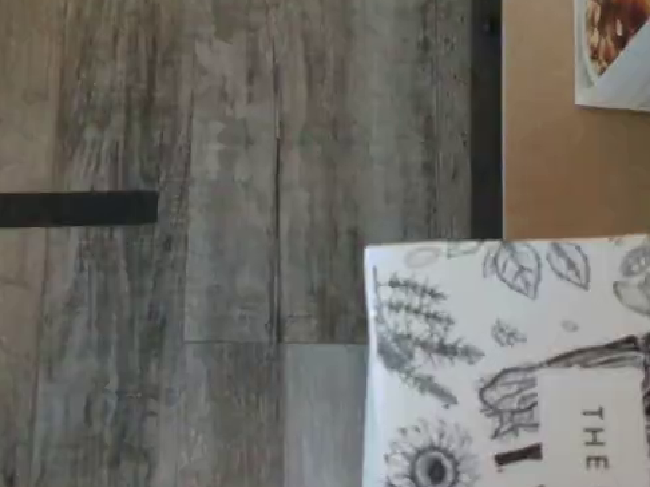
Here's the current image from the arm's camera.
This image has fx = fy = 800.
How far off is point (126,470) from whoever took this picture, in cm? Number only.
40.2
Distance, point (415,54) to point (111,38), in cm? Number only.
16.7
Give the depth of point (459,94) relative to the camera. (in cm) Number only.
44.5
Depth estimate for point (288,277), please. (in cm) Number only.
42.4
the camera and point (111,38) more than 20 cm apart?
Yes
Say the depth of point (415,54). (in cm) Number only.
45.0
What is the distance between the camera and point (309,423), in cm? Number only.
40.7
